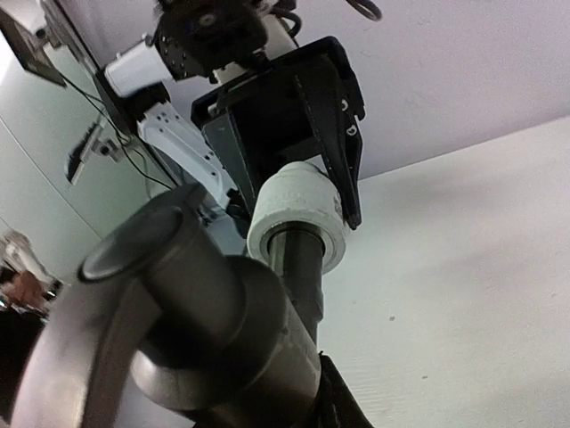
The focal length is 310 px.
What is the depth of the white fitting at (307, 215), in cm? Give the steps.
Real span ~ 3.3 cm
Opposite edges: (256, 207), (344, 222)
Apparent span = sqrt((344 - 256)**2 + (222 - 207)**2) = 89 px
Depth = focal length * real span / apparent span = 310 * 3.3 / 89 = 11.5 cm
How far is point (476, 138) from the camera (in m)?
0.495
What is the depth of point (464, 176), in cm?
45.3
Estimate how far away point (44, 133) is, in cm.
122.4
